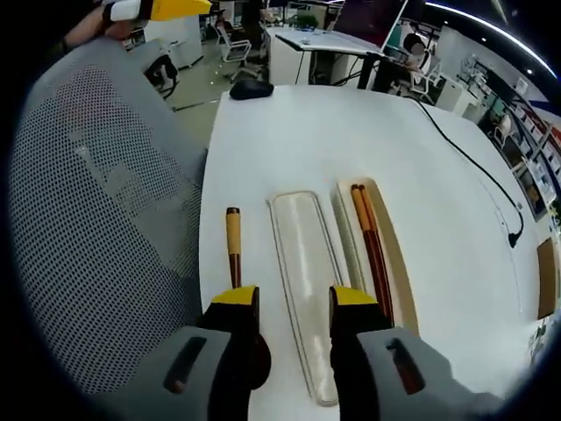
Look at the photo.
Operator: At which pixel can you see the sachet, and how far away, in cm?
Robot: not in frame
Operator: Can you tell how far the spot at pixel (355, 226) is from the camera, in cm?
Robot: 19.9 centimetres
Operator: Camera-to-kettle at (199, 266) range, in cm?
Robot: not in this picture
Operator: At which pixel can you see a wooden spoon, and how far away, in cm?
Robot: (233, 249), 17.6 centimetres
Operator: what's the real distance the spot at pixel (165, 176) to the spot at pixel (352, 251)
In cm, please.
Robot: 22.3 centimetres
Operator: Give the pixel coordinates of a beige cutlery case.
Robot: (396, 263)
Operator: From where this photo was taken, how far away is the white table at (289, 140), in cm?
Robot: 27.8 centimetres
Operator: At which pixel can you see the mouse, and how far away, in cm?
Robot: (252, 88), 34.5 centimetres
